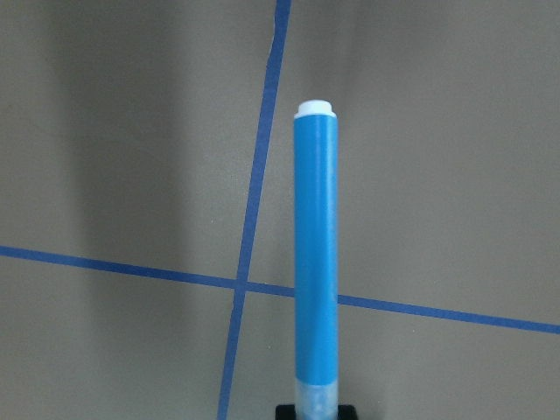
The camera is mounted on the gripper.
the point at 174,65 to the point at 512,89 dist (cm):
24.3
deeper object, the point at 183,317 vs the point at 512,89:
point at 183,317
depth at the point at 174,65 (cm):
28.7
